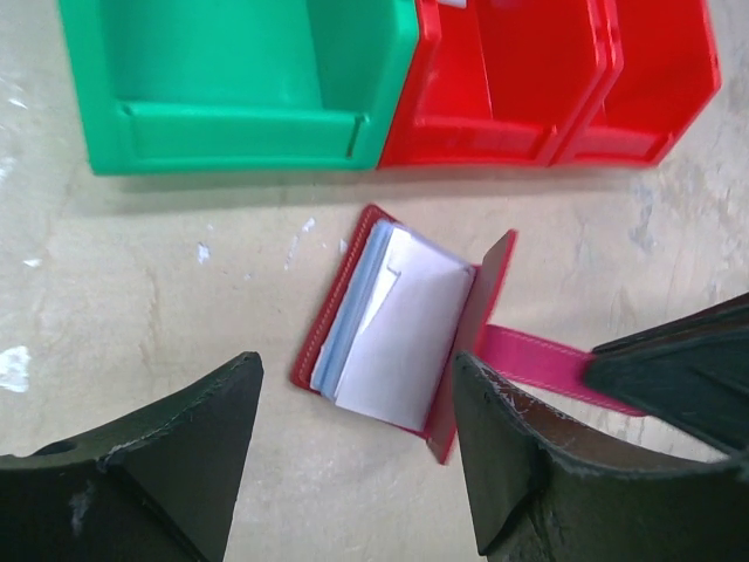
1. The distance from the gripper fingertips to the bin @ (196, 84) is what? Give it in mm.
Around 155 mm
